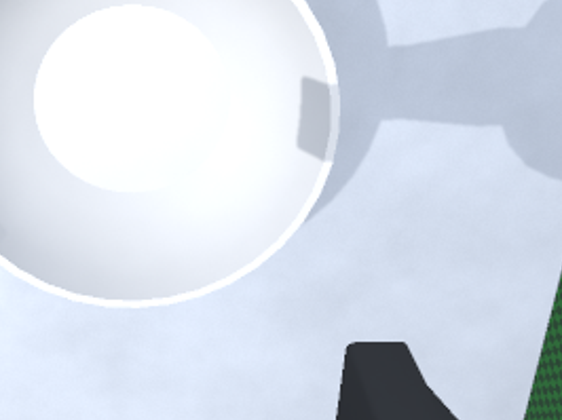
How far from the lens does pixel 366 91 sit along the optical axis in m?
0.26

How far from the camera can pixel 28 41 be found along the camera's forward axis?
0.21 meters

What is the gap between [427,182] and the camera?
0.940 ft

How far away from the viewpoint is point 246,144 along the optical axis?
25.0cm

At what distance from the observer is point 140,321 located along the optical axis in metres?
0.29

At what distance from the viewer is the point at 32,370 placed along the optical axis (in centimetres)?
28.6

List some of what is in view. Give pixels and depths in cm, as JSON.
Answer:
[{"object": "bowl", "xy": [132, 110], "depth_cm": 23.9}]

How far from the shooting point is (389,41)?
0.836 ft
